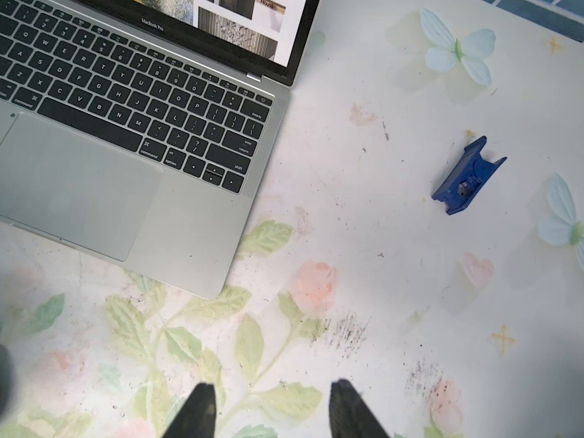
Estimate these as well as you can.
Prompt: Is the open silver MacBook Pro laptop at <64, 186> on the gripper's right or left side?
Response: left

Prompt: Along the direction of approach, how far does the open silver MacBook Pro laptop at <64, 186> lie ahead of the tips? Measure in metres.
Response: 0.182m

